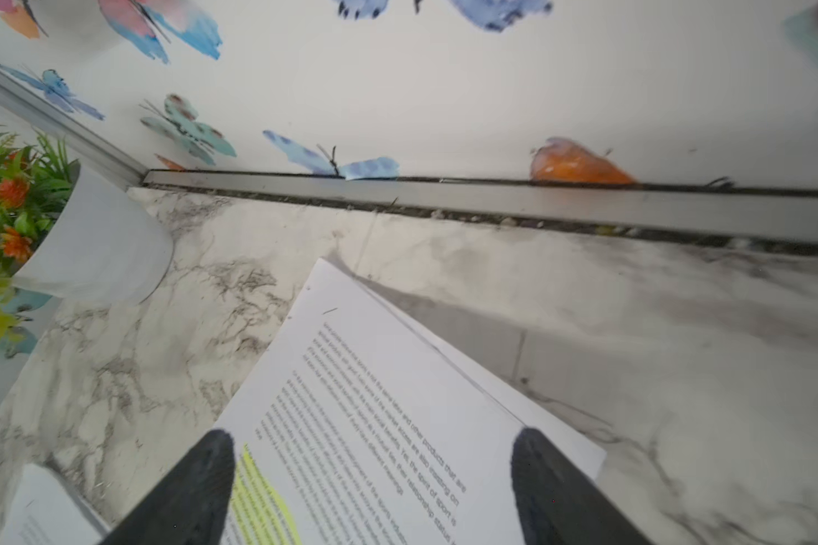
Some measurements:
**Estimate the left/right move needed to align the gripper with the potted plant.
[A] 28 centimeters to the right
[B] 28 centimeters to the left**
B

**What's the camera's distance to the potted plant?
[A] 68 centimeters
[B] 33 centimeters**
B

